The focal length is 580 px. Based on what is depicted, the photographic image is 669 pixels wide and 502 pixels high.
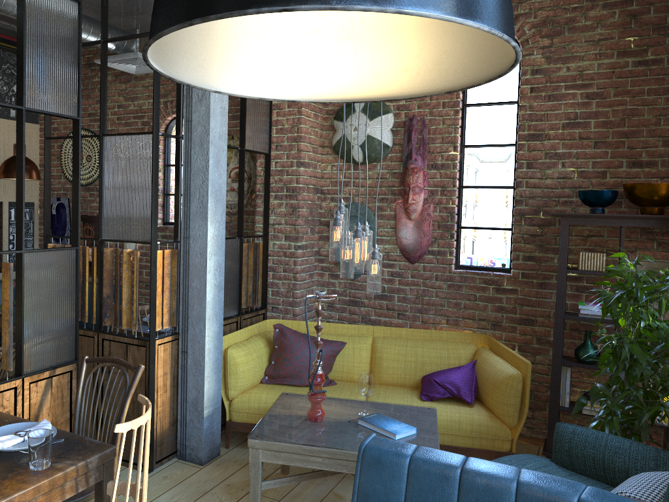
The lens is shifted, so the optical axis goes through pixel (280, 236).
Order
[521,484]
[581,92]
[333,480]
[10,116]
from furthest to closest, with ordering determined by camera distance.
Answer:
[10,116] → [581,92] → [333,480] → [521,484]

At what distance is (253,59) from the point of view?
1.06 meters

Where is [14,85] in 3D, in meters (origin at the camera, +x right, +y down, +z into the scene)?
(-2.88, -1.63, 6.24)

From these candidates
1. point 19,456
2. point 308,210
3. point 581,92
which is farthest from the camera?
point 308,210

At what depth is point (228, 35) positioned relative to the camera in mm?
1019

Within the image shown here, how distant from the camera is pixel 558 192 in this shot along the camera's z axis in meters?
4.00

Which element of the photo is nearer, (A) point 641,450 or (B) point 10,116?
(A) point 641,450

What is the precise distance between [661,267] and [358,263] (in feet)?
6.45

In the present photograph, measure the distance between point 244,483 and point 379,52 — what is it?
304 cm

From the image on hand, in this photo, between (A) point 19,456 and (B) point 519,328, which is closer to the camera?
(A) point 19,456

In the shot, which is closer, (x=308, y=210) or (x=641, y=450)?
(x=641, y=450)

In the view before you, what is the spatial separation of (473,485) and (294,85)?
145 cm

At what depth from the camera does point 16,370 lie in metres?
2.73

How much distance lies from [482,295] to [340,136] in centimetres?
165

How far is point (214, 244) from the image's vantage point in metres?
3.66

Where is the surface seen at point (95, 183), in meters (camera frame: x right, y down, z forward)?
(-1.97, -0.56, 6.13)

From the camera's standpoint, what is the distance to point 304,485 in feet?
11.3

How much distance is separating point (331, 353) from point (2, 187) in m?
4.13

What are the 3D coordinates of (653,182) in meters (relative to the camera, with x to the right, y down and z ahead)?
(2.42, -0.35, 3.73)

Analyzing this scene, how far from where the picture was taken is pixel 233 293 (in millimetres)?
4328

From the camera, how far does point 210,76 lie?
1010 millimetres

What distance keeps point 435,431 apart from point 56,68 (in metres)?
2.67

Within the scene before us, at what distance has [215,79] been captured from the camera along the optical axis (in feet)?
3.35
